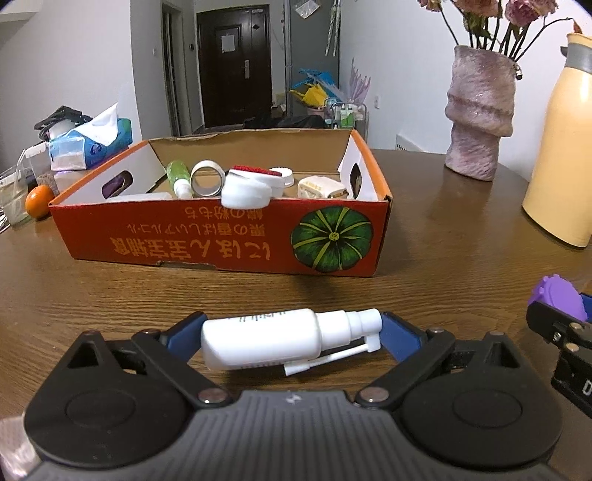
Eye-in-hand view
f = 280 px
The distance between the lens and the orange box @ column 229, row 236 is 8.0 in.
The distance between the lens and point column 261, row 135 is 14.7 in.
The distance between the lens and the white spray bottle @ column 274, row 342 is 5.0 in.
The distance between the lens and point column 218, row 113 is 162.1 in.
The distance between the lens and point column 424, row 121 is 40.8 in.
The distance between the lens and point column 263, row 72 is 149.2 in.
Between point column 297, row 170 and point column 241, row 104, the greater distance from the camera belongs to point column 241, row 104.
